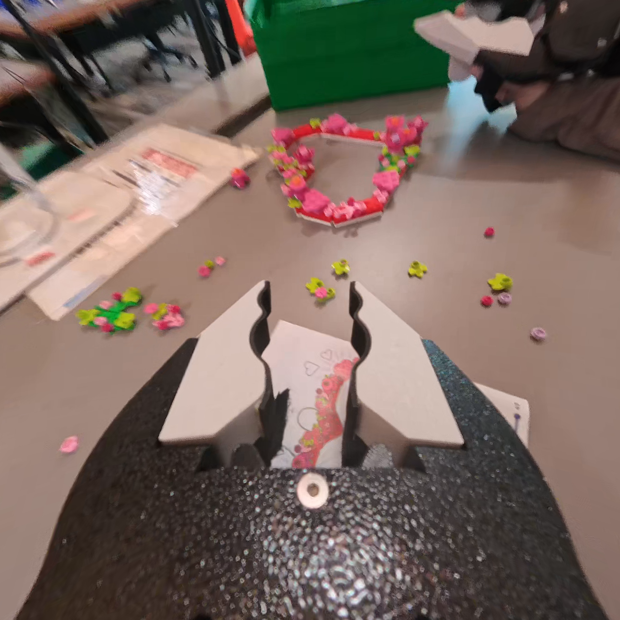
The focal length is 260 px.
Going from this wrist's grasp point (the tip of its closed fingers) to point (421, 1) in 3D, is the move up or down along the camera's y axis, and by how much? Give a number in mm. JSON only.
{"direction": "up", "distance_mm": 343}

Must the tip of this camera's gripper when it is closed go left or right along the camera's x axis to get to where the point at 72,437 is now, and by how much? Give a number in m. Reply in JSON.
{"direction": "left", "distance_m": 0.159}

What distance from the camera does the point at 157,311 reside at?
0.217 m

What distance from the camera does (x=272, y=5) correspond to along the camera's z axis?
0.431 m

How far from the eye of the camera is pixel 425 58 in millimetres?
350

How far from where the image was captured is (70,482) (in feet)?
0.531

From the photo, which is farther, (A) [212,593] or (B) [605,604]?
(B) [605,604]

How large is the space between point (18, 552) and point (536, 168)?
0.503 m

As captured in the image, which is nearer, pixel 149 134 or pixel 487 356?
pixel 487 356

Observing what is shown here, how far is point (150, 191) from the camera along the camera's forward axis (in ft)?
1.046

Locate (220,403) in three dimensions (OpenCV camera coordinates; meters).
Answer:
(-0.024, 0.025, 0.070)

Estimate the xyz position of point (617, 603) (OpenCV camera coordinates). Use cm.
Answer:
(13.4, 12.8, 11.4)

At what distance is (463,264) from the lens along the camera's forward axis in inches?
8.53

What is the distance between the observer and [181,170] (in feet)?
1.098

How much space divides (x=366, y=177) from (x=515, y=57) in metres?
0.150

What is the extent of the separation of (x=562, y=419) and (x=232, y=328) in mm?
193

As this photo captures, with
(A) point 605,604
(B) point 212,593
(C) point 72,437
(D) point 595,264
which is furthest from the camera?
(D) point 595,264

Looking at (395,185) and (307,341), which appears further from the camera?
(395,185)

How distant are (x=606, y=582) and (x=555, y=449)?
5.3 centimetres

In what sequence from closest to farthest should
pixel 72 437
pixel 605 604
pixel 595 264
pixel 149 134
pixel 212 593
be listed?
1. pixel 212 593
2. pixel 605 604
3. pixel 72 437
4. pixel 595 264
5. pixel 149 134

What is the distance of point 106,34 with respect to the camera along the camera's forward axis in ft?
3.719

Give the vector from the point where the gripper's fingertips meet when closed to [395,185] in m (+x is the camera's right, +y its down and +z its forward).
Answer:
(0.082, -0.105, 0.099)

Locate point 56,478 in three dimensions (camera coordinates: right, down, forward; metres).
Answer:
(-0.161, 0.106, 0.164)

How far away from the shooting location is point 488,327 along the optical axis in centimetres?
18.6

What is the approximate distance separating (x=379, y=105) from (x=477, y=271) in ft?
1.022

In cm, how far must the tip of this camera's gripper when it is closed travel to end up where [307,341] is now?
5.8

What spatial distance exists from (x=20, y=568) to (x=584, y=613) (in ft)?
0.801
